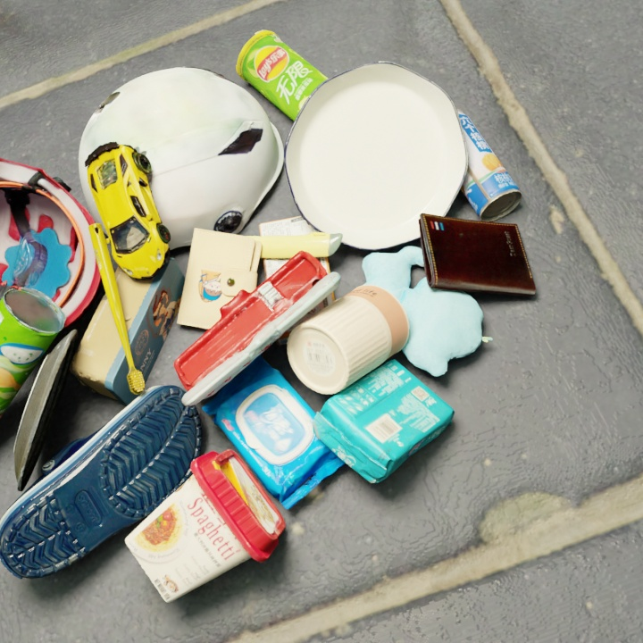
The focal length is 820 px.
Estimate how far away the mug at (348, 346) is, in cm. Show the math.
Edge pixels: (293, 372), (401, 304)
Actual span ≈ 13.3 cm
Span in pixels = sqrt((401 - 293)^2 + (372 - 304)^2) = 128 px
Depth = focal length * actual span / span in pixels = 820 * 13.3 / 128 = 85.2 cm
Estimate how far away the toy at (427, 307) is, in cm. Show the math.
Edge pixels: (375, 252), (443, 374)
Actual span ≈ 15.4 cm
Span in pixels = sqrt((443 - 375)^2 + (374 - 252)^2) = 140 px
Depth = focal length * actual span / span in pixels = 820 * 15.4 / 140 = 90.2 cm
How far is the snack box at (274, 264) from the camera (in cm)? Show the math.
Edge pixels: (293, 216), (312, 313)
Actual span ≈ 11.5 cm
Span in pixels = sqrt((312 - 293)^2 + (313 - 216)^2) = 99 px
Depth = focal length * actual span / span in pixels = 820 * 11.5 / 99 = 95.3 cm
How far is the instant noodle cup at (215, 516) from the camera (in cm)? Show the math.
Edge pixels: (140, 567), (262, 485)
Actual span ≈ 14.6 cm
Span in pixels = sqrt((262 - 140)^2 + (567 - 485)^2) = 147 px
Depth = focal length * actual span / span in pixels = 820 * 14.6 / 147 = 81.4 cm
